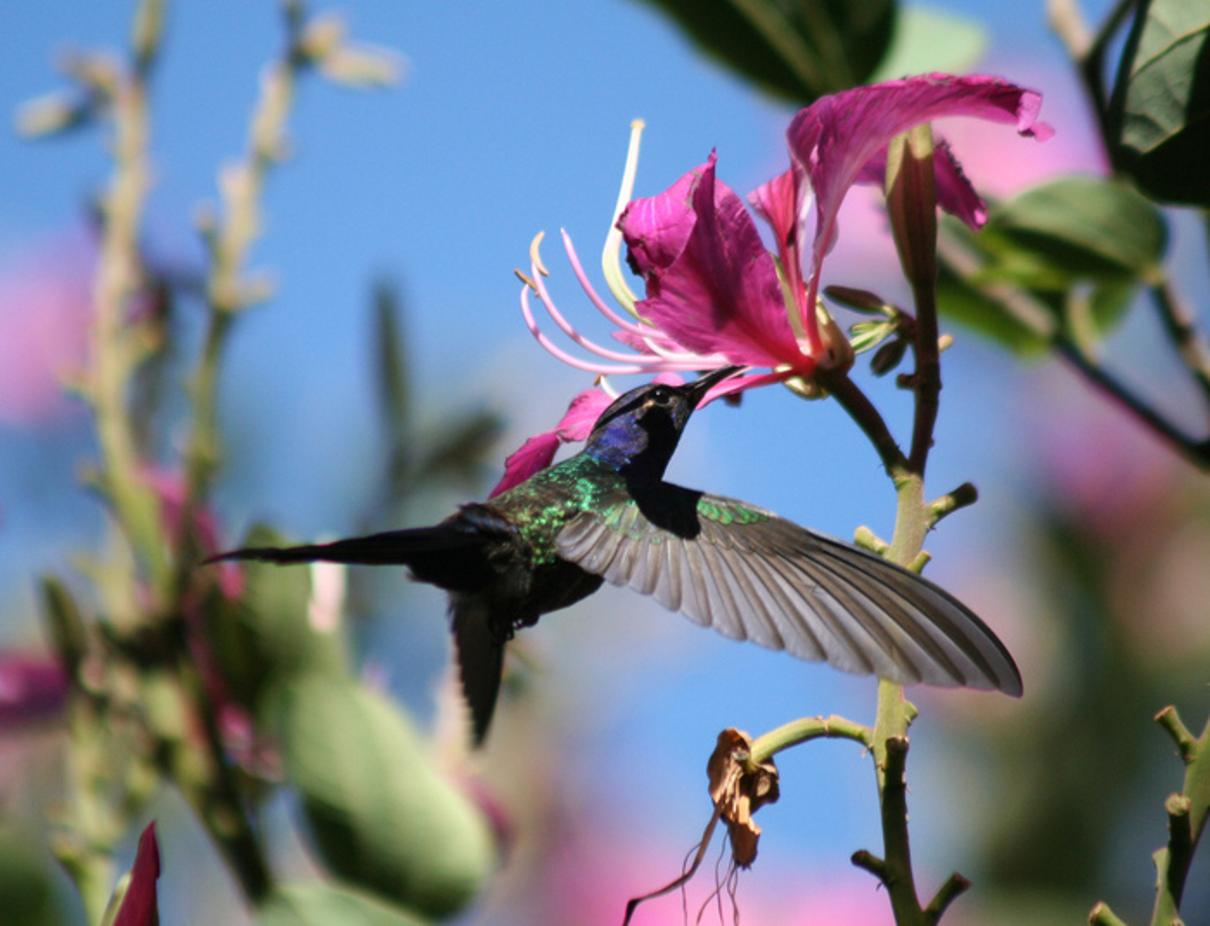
### What's the distance from my viewpoint to the hummingbird?
around 13.3 inches

### Kindly provide the distance between the pink flower near column 729, row 251 and the pink petal near column 880, row 120.
around 1.3 inches

### How far is the spot at column 712, row 288 away from the hummingbird near column 672, row 561?
around 1.8 inches

### How far is the pink flower near column 729, row 251 from where the picture was taken?
around 13.5 inches

### Quick one: depth of the spot at column 310, row 653?
around 17.1 inches

### Depth estimate for the pink petal near column 880, row 120, please.
around 12.9 inches

